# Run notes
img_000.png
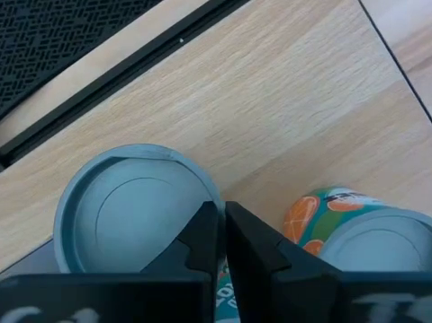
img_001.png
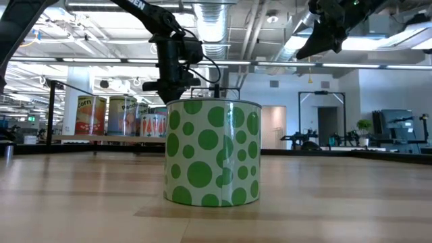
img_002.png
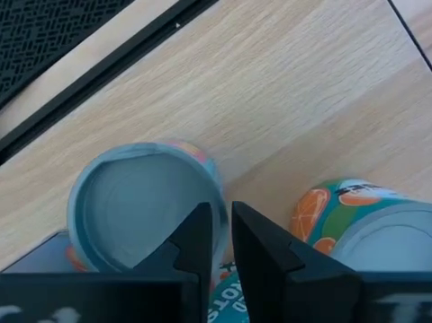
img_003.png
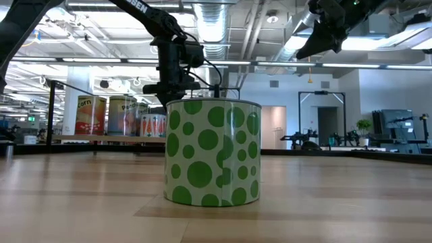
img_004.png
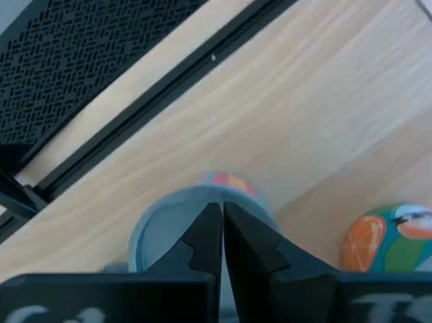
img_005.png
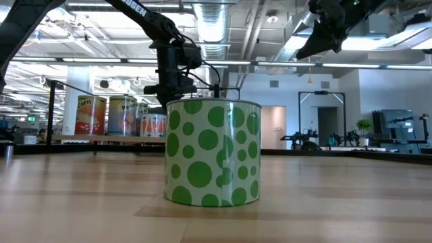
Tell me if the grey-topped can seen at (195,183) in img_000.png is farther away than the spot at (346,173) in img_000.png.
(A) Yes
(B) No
B
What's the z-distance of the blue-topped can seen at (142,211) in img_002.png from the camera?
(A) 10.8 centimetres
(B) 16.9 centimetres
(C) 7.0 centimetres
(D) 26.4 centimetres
A
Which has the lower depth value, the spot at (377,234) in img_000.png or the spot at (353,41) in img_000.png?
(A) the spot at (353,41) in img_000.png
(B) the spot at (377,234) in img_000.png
B
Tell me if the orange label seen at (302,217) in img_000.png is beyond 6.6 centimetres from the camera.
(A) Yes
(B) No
A
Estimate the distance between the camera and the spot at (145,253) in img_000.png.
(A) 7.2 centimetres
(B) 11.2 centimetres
B
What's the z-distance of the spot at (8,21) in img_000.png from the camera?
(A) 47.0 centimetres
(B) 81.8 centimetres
A
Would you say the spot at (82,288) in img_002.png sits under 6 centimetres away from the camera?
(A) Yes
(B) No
A
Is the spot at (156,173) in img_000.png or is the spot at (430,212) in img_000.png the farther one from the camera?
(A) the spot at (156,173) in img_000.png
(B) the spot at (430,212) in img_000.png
B
